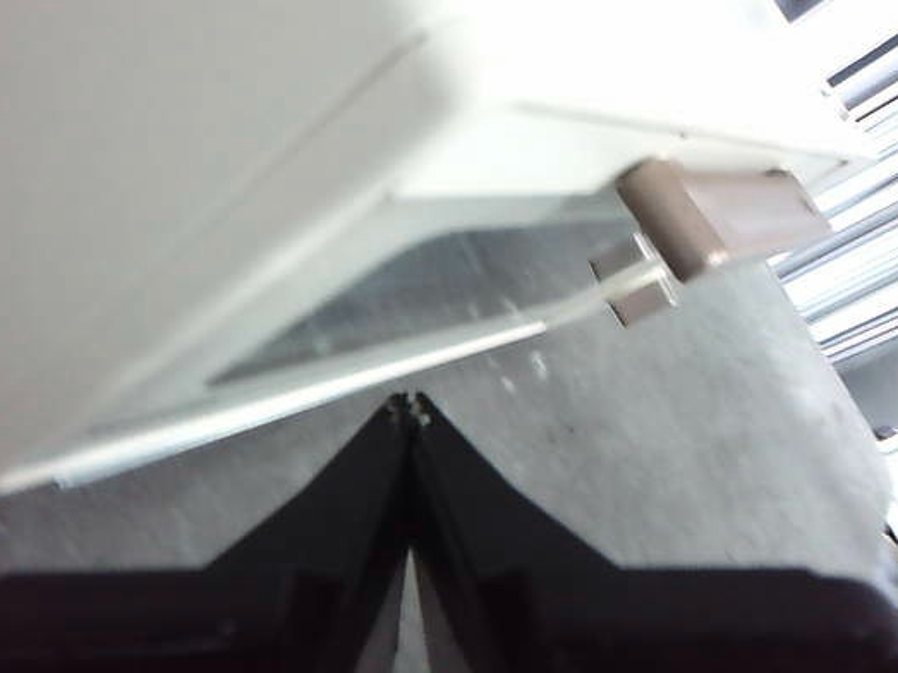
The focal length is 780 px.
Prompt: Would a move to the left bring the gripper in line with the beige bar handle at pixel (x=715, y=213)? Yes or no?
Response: no

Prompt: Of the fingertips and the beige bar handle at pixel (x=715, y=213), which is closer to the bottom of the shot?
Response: the fingertips

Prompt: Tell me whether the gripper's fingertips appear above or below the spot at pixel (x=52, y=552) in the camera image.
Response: above

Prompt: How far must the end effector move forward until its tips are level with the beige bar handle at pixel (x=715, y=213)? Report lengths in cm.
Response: 6.6

